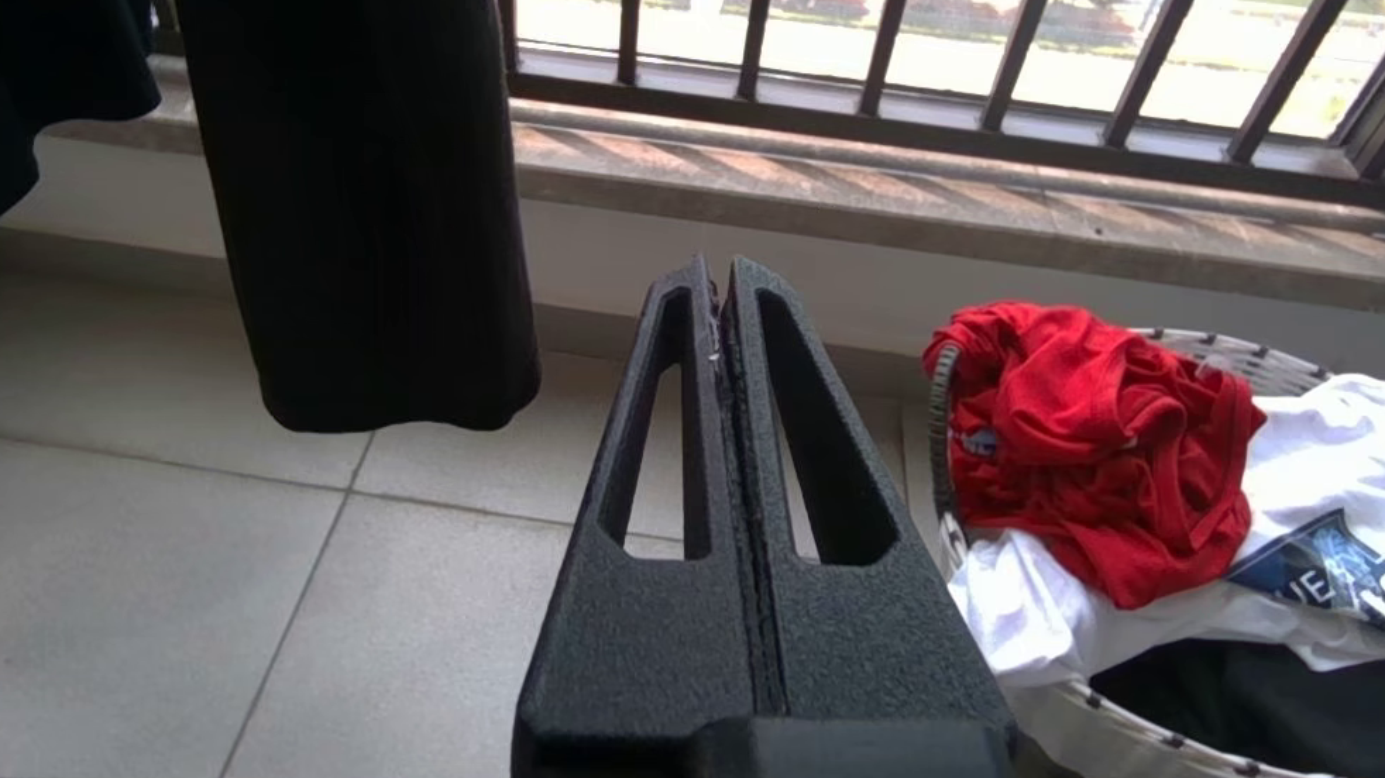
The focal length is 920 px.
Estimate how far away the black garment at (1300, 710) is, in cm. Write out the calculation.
Physical size ~ 6.3 cm
Edges: (1297, 770), (1303, 662)
Apparent size = sqrt((1303 - 1297)**2 + (770 - 662)**2) = 108 px
Distance = focal length * physical size / apparent size = 920 * 6.3 / 108 = 53.7 cm
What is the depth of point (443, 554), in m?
0.929
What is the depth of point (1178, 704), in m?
0.564
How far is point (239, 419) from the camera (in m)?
1.031
